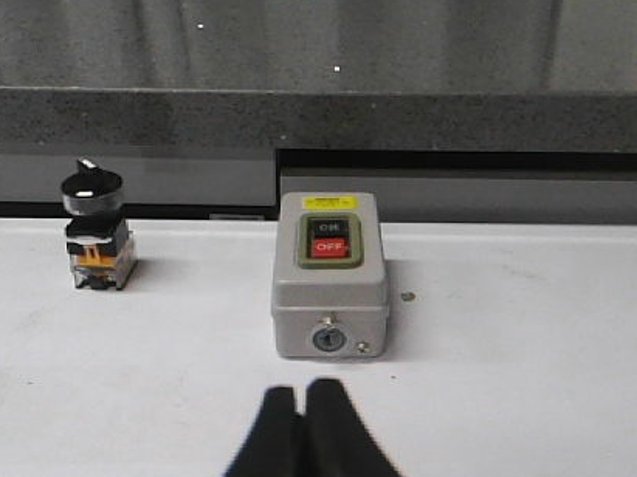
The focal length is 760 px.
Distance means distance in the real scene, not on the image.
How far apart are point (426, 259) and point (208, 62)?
8.08 inches

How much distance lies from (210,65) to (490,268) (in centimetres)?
23.3

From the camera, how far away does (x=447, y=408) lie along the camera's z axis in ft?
1.200

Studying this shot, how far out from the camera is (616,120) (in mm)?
474

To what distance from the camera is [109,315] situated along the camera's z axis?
43.0 cm

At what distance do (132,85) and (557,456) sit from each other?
0.328 metres

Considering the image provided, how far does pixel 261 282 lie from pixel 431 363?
11.9cm

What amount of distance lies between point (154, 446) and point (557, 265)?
26.9 centimetres

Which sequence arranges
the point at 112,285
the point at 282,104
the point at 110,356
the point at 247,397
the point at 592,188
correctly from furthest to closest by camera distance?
the point at 592,188 > the point at 282,104 > the point at 112,285 > the point at 110,356 > the point at 247,397

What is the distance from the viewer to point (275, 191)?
0.526m

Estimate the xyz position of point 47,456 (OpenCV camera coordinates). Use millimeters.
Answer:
(-120, 96, 338)

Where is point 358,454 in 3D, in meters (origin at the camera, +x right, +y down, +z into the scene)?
(0.005, 0.025, 0.090)

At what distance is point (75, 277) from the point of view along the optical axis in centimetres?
45.0

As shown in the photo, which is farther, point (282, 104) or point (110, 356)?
point (282, 104)

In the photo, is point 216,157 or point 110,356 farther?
point 216,157

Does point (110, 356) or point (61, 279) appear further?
point (61, 279)

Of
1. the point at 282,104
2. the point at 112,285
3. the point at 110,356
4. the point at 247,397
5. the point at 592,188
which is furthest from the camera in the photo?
the point at 592,188

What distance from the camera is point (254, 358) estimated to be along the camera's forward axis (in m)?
0.397

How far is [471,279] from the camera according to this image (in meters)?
0.463

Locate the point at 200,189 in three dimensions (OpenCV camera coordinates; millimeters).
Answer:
(-82, -34, 527)

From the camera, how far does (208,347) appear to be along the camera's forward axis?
1.331 ft

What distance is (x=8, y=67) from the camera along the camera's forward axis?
51.6cm
